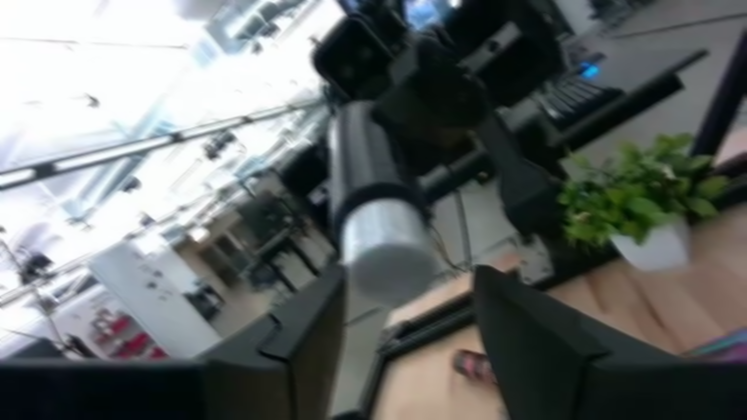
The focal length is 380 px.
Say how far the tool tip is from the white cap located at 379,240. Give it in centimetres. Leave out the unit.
1.7
